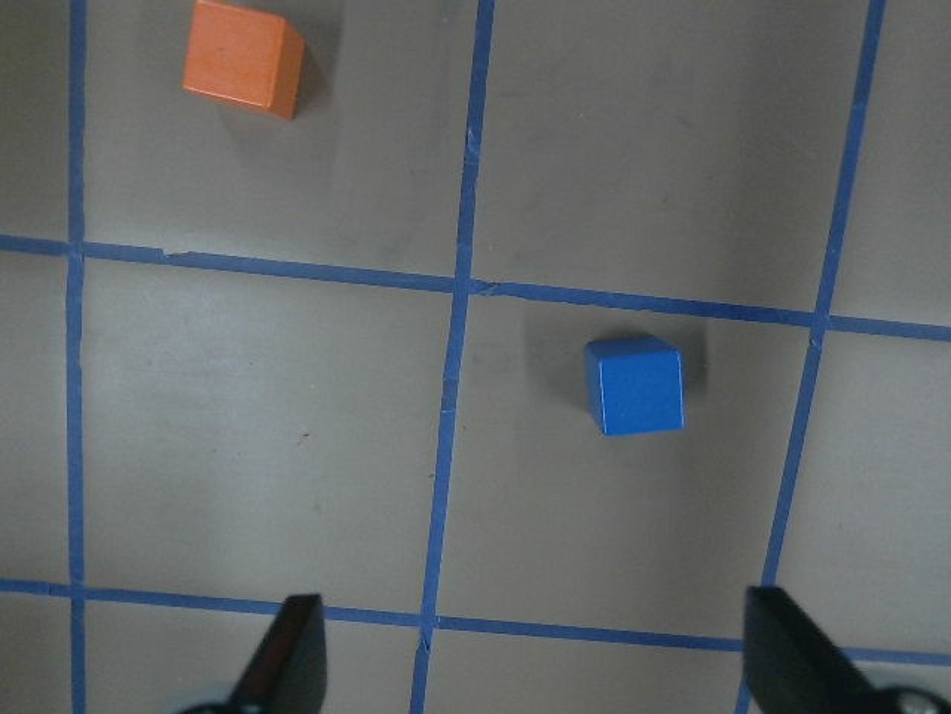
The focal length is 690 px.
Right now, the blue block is 26.2 centimeters from the gripper tips.
